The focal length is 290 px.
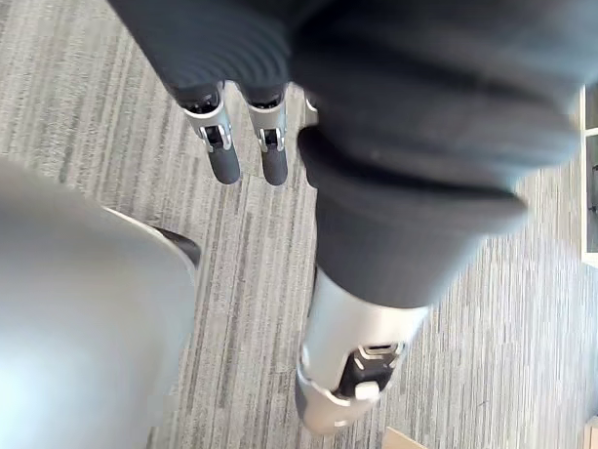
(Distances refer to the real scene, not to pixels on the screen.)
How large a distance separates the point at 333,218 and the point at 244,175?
66.2 cm

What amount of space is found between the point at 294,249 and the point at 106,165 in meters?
0.438

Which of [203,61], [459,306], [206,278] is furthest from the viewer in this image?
[459,306]

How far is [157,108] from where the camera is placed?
0.597 metres

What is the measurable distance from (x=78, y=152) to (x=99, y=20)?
0.793ft

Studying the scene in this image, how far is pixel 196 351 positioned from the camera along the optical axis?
2.063 ft

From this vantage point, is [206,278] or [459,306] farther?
[459,306]

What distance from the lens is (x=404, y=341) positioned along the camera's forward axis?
0.305 ft

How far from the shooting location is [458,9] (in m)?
0.041

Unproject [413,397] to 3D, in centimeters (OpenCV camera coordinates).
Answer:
(37.6, 57.0, 94.3)

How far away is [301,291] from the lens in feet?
2.603

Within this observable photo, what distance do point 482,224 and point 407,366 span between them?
102.6 cm

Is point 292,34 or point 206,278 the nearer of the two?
point 292,34

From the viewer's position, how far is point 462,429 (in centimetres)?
117.1

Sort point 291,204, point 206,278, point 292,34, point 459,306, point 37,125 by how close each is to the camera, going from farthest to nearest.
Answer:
point 459,306
point 291,204
point 206,278
point 37,125
point 292,34

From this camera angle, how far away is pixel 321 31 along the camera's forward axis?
4.9 cm

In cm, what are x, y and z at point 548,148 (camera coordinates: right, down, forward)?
(4.5, -1.3, 5.1)

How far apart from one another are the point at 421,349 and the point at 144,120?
102.5 cm

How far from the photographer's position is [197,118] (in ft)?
0.419

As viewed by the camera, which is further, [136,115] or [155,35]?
[136,115]

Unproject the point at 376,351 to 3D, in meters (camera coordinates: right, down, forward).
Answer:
(0.024, 0.040, 0.091)

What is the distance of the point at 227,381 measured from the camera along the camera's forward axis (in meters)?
0.667

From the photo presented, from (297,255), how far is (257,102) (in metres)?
0.678
